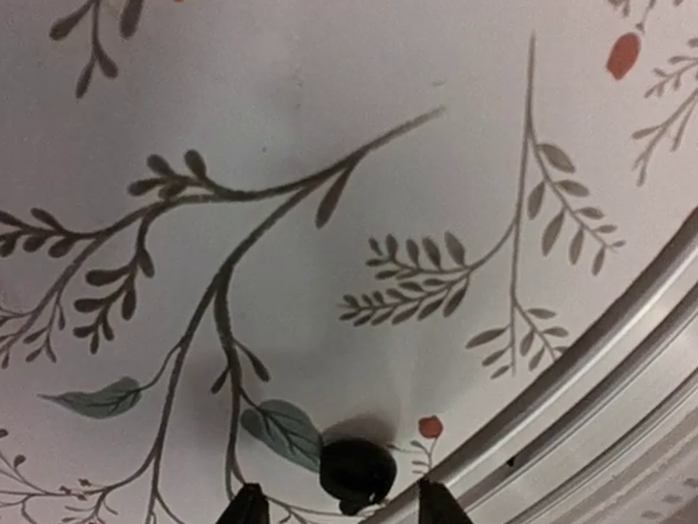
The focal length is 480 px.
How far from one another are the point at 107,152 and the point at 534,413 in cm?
10.7

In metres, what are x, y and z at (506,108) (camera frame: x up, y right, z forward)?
(0.024, 0.025, 0.070)

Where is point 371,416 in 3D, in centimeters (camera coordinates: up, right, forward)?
(-3.4, 0.5, 10.3)

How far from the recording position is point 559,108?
0.070 m

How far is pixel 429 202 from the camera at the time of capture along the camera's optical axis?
3.04 inches

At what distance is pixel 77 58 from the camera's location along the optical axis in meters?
0.060

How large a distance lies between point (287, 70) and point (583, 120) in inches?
1.90

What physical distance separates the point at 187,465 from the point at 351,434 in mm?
43

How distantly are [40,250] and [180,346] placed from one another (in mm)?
33

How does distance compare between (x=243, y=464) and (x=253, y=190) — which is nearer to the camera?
(x=253, y=190)

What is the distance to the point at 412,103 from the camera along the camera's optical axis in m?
0.069

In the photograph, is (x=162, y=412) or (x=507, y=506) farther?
(x=507, y=506)

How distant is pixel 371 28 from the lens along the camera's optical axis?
6.2 cm

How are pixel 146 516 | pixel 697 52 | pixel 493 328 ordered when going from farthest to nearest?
pixel 146 516, pixel 493 328, pixel 697 52

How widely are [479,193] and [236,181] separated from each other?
0.039m

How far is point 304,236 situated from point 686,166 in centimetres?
7.4

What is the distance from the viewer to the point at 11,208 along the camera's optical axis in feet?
0.234

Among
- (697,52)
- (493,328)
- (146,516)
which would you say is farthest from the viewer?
(146,516)

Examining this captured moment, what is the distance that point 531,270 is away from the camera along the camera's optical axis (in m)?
0.085

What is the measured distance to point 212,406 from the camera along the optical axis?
0.323ft

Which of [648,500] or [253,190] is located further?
[648,500]

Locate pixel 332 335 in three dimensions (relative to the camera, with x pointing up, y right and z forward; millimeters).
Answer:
(-14, -3, 90)

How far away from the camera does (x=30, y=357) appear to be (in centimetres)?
8.9
